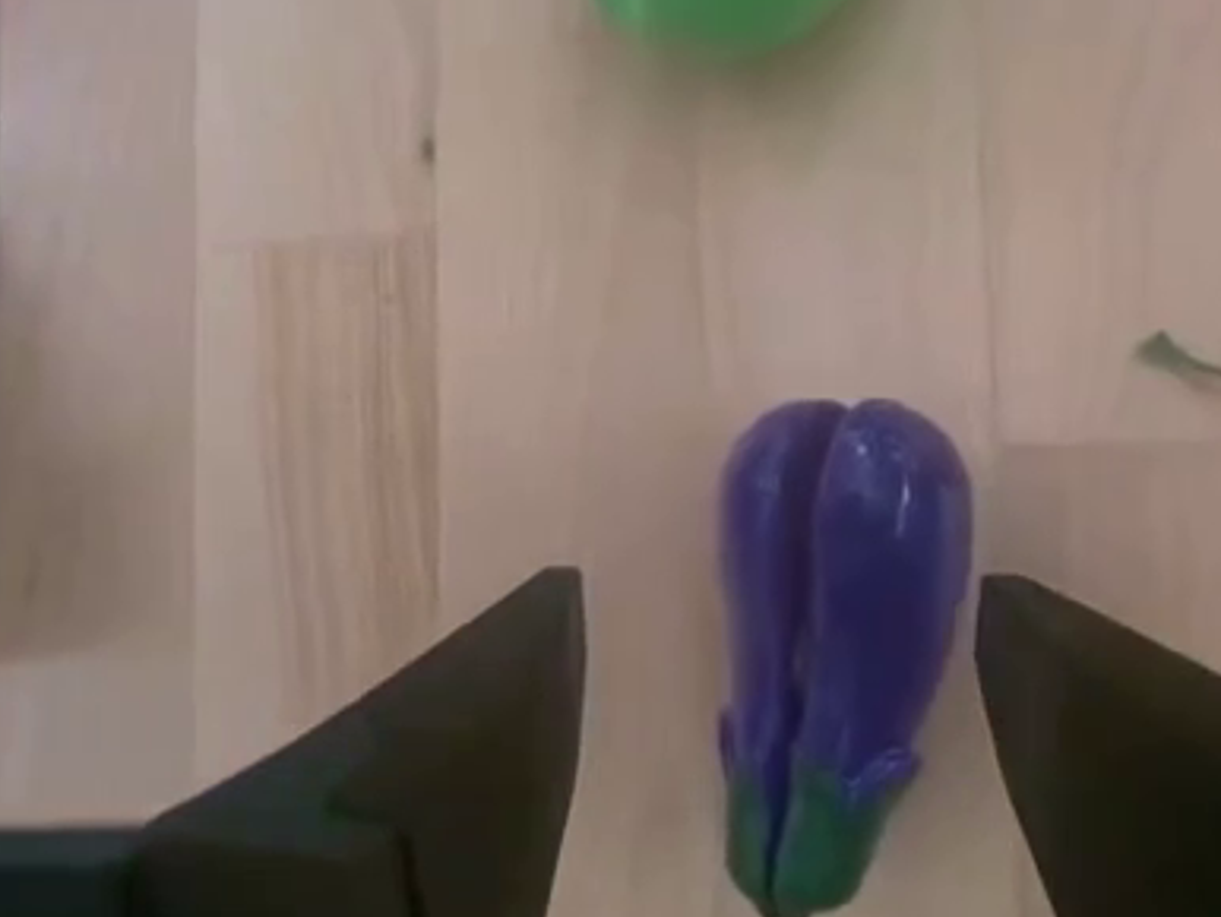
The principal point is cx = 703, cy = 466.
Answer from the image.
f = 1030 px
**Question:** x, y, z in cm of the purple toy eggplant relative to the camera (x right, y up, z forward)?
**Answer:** (1.9, -0.4, 13.4)

